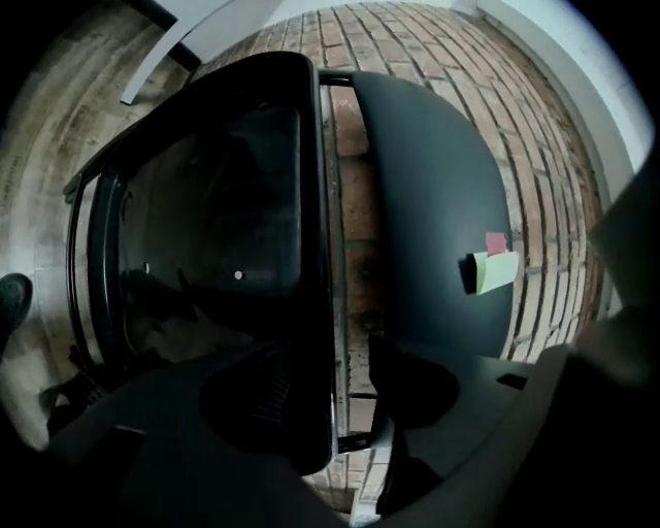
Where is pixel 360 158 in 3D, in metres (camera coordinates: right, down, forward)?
(0.042, -0.138, 0.184)

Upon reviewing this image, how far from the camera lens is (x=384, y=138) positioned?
12.6cm

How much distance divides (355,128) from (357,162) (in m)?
0.060

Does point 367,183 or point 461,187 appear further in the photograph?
point 367,183

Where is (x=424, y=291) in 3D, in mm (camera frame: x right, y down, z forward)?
(85, 27, 126)

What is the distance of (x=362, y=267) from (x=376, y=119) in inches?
6.66

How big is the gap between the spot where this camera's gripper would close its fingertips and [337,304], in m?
0.090

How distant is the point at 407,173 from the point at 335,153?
0.116m

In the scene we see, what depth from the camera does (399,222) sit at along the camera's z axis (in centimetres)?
12.9

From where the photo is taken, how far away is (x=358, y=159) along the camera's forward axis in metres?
0.185

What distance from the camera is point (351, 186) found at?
190mm

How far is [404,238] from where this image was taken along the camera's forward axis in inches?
5.08

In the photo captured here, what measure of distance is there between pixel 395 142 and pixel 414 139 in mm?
20

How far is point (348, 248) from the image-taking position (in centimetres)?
19.4

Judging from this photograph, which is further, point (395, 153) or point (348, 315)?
point (348, 315)

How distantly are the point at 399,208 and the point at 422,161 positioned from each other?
5.4 centimetres

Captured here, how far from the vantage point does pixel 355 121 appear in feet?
0.597

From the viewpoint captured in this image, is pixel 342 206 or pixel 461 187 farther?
pixel 342 206

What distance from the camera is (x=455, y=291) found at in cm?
11.8

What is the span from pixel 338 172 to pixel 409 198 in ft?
0.359

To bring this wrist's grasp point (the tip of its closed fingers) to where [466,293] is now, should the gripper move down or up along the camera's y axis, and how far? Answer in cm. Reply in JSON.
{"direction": "up", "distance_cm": 2.4}

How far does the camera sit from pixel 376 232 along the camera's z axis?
0.605ft

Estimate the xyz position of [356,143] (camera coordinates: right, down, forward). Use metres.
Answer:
(0.038, -0.163, 0.184)

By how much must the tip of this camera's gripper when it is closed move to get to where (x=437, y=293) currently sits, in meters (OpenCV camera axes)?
(0.090, -0.025, 0.013)
